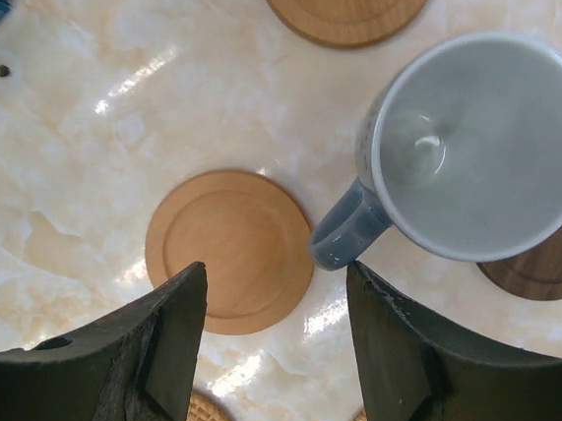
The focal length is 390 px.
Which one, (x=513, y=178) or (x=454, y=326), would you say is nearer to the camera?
(x=454, y=326)

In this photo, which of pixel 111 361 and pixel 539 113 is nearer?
pixel 111 361

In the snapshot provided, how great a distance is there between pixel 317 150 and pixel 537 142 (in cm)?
10.2

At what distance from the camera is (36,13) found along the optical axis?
0.643 feet

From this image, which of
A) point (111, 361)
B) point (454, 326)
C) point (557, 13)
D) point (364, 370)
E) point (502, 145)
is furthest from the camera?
point (557, 13)

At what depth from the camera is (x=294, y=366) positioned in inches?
8.59

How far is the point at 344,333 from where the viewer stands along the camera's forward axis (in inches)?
8.45

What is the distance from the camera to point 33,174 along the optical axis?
207 millimetres

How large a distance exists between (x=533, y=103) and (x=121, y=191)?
188mm

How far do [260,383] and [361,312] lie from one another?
0.415 ft

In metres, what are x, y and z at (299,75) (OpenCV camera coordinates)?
(0.010, -0.069, 0.197)

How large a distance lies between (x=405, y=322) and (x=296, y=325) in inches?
5.35

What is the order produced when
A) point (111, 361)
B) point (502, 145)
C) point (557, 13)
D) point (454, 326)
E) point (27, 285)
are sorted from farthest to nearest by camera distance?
point (27, 285), point (557, 13), point (502, 145), point (454, 326), point (111, 361)

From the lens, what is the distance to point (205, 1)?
193 millimetres

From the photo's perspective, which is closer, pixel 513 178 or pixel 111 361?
pixel 111 361

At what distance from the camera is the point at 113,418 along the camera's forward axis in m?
0.066

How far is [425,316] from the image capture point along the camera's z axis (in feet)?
0.297

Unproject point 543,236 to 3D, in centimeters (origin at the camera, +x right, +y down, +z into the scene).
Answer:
(7.8, 0.8, 11.2)

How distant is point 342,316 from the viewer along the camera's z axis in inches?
8.40

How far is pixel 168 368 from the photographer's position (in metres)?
0.097

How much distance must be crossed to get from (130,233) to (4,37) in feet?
0.384

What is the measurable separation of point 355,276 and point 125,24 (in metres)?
0.169

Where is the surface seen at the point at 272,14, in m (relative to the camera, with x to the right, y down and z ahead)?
(-0.004, -0.098, 0.193)
